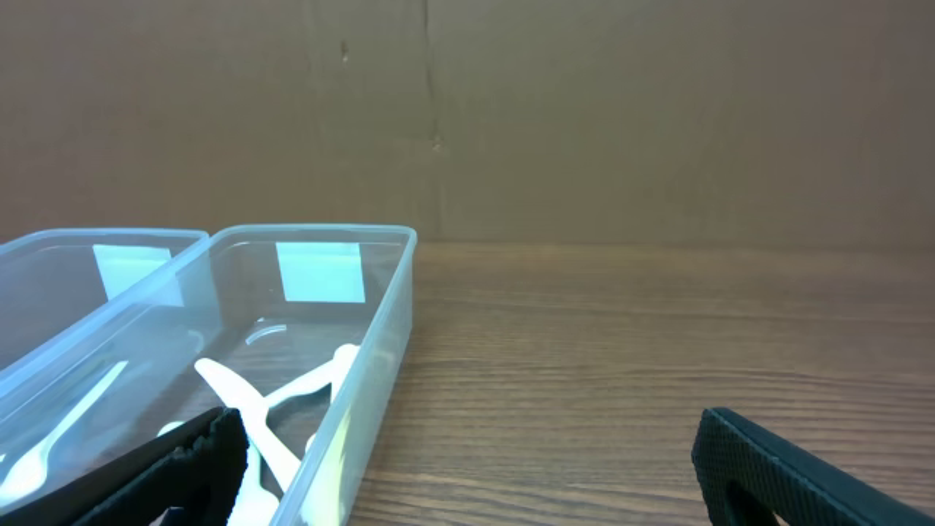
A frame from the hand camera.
left/right shift for the container at (294, 290) (cm) = left: 16.8
left/right shift for the white plastic utensil at (27, 475) (cm) = left: 28.4
the container at (294, 290) camera distance (cm) = 46.5
Fingers up or down in cam image for the white plastic utensil at (27, 475) = down
